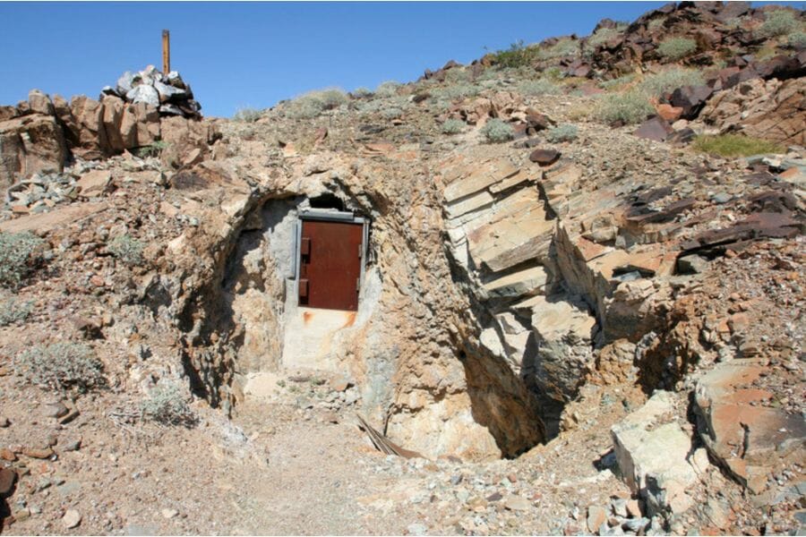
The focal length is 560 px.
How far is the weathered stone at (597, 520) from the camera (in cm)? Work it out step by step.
Edges: (596, 505), (596, 533)
Actual size ≈ 19.5 cm
Apparent size = 533 - 505 = 28 px
Distance from the camera = focal length × actual size / apparent size = 560 × 19.5 / 28 = 390.0 cm
